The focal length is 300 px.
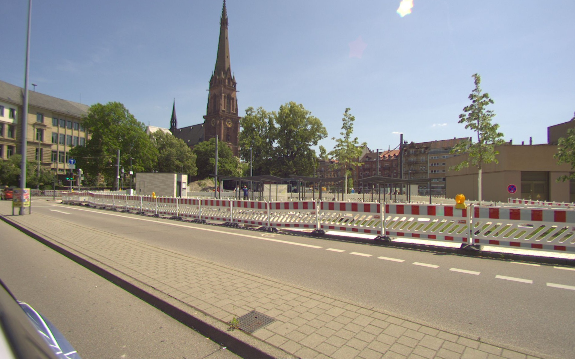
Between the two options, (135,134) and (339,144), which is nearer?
(339,144)

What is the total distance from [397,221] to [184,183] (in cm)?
2014

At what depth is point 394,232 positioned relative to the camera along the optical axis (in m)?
10.4

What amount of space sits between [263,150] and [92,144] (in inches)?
1538

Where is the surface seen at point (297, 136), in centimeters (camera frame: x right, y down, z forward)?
(328, -889, 6560)

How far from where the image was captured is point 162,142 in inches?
3018

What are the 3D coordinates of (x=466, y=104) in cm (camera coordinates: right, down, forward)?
(717, -279, 1167)

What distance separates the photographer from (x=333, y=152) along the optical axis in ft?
54.6

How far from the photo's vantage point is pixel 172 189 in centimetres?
2683

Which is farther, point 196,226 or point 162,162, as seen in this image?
point 162,162

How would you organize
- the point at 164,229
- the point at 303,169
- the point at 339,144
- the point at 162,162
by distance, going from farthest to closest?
the point at 162,162, the point at 303,169, the point at 339,144, the point at 164,229

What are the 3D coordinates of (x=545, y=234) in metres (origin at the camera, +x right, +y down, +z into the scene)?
(11.01, 2.28, 12.53)

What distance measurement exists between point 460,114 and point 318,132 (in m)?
53.8

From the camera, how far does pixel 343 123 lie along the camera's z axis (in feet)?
53.6

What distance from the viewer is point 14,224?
1082 cm

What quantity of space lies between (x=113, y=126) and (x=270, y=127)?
35.5m

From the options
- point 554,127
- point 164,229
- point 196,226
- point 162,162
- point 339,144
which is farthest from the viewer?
point 162,162

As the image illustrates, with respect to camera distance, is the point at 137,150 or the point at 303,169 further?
the point at 137,150

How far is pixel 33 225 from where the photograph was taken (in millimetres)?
10346

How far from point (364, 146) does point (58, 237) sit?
13.8 metres

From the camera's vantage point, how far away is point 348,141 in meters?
15.6

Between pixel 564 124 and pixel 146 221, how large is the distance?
33674 millimetres

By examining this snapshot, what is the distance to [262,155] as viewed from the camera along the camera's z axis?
69.8 metres
